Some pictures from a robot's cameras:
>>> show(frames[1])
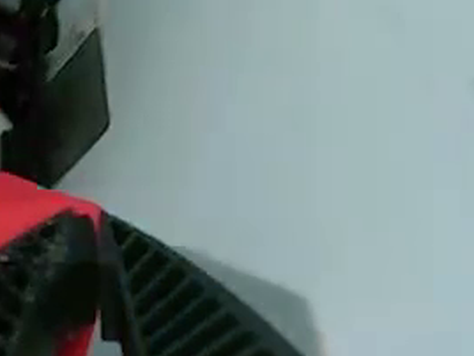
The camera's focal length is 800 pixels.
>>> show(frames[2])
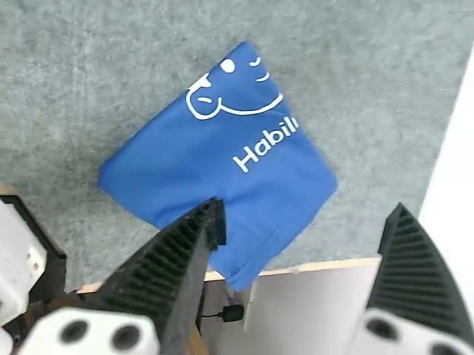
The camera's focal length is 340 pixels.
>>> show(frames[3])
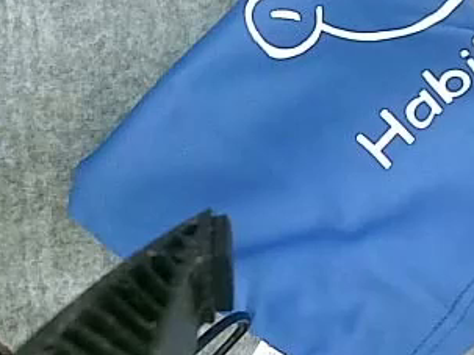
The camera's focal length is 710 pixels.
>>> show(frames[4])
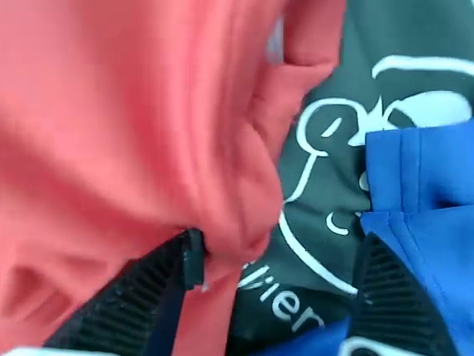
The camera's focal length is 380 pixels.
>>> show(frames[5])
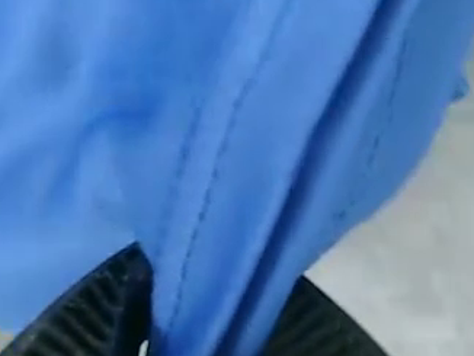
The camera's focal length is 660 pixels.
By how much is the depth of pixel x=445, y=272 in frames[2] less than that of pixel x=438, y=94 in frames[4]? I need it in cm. 8.2 centimeters.
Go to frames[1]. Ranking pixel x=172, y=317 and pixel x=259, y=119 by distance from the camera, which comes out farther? Pixel x=259, y=119.
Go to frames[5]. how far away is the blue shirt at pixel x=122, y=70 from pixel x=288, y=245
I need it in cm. About 7.1 centimeters.
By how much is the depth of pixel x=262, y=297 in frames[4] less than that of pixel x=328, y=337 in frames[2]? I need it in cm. 54.5 centimeters.
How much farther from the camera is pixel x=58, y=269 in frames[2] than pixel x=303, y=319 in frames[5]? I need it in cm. 16.3 centimeters.
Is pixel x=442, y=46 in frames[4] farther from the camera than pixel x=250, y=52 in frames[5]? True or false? True.
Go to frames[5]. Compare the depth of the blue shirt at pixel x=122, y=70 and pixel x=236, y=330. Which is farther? The blue shirt at pixel x=122, y=70.
